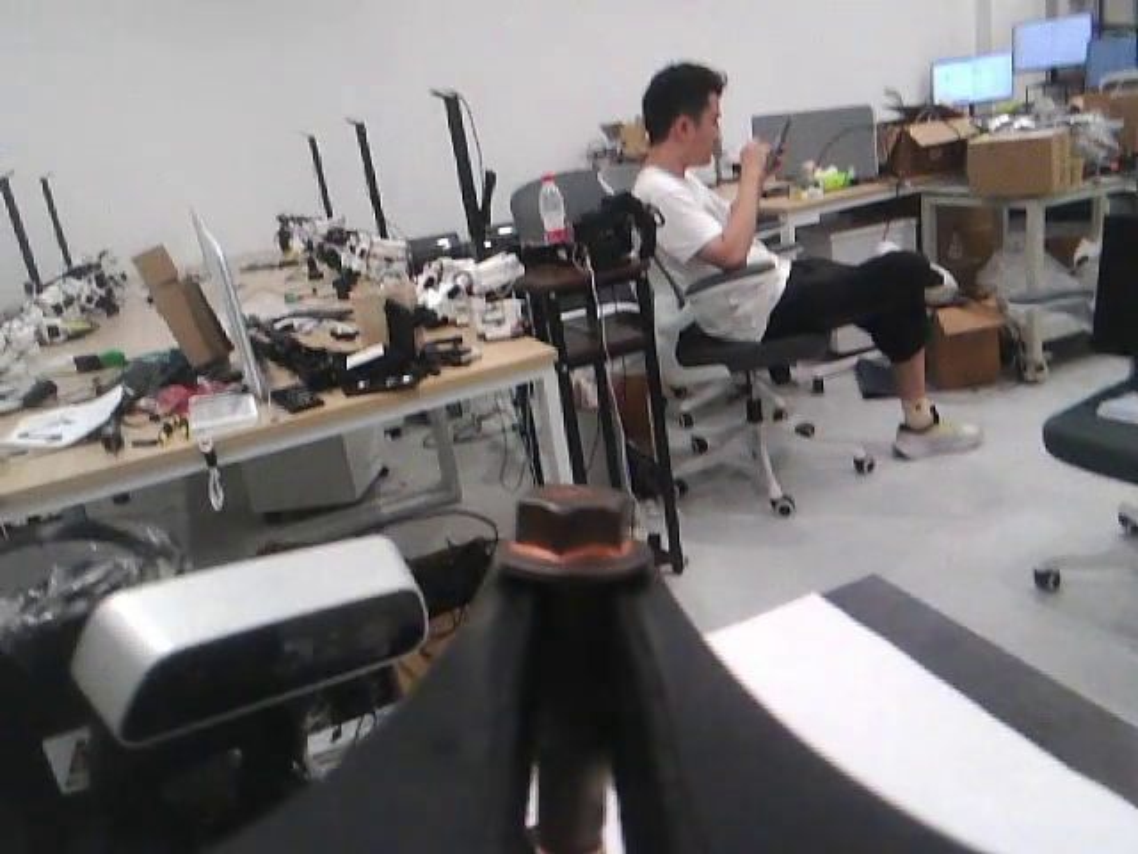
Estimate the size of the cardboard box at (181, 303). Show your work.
Physical size ≈ 28.5 cm
Edges: (151, 250), (213, 359)
Apparent size = √((213 − 151)² + (359 − 250)²) = 125 px
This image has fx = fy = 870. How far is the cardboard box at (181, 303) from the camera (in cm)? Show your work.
Depth = focal length × physical size / apparent size = 870 × 28.5 / 125 = 198.4 cm
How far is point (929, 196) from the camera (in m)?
3.475
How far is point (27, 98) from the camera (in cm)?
375.9
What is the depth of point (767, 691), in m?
0.734
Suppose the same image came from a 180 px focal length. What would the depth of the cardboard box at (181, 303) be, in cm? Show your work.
Depth = focal length × physical size / apparent size = 180 × 28.5 / 125 = 41.0 cm
